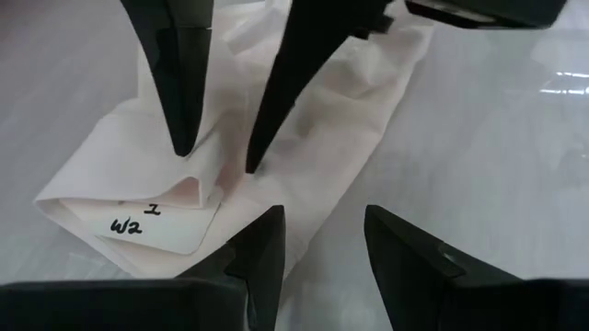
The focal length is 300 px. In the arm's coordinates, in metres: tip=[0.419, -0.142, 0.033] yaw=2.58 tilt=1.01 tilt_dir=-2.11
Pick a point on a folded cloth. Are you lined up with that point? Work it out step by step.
Folded cloth: at (321, 129)
Where the gripper would land if lowered straight down: (322, 242)
Offset right in the picture ≈ 0.002 m
Offset up in the picture ≈ 0.057 m
Picture right, in the arm's axes = (cos(yaw), sin(yaw)) = (cos(2.58), sin(2.58)) = (-0.846, 0.533)
Picture up, in the arm's axes = (-sin(yaw), cos(yaw)) = (-0.533, -0.846)
Move = offset right * picture right + offset up * picture up = 0.002 * (-0.846, 0.533) + 0.057 * (-0.533, -0.846) = (-0.032, -0.047) m
Goal = tip + move = (0.419, -0.142) + (-0.032, -0.047) = (0.387, -0.189) m
Length of the move = sqrt((-0.032)^2 + (-0.047)^2) = 0.057 m
Lined up (within 0.02 m)? 0.057 >= 0.02, so no
